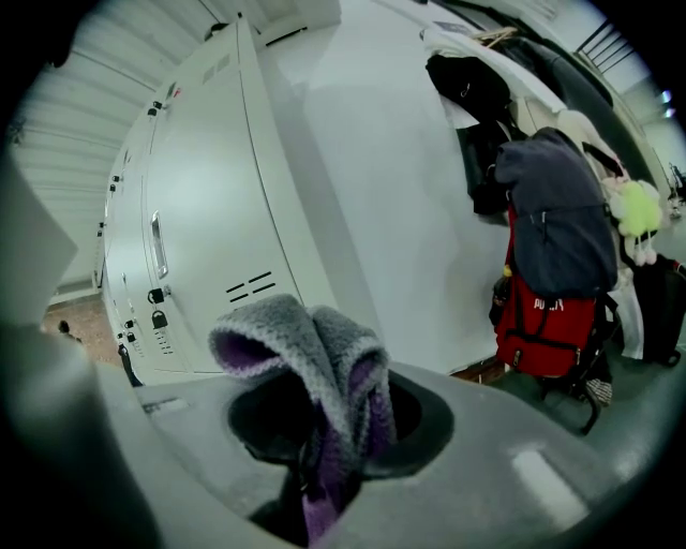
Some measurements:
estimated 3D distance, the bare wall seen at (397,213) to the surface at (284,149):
0.486 metres
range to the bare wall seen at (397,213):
0.534 metres
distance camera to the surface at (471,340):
0.543 metres
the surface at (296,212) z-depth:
0.131 metres
